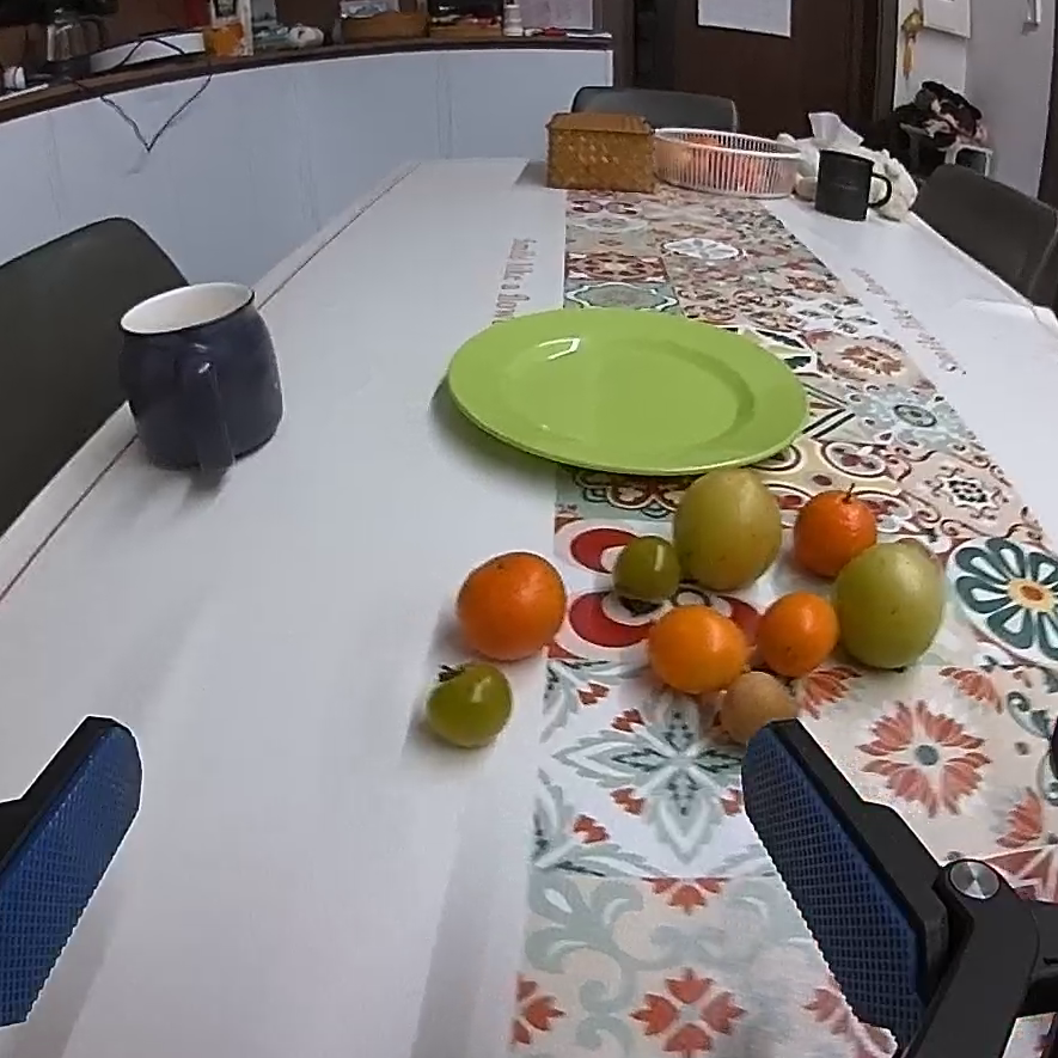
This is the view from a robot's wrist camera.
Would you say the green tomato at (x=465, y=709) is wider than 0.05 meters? no
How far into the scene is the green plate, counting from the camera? 0.448 meters
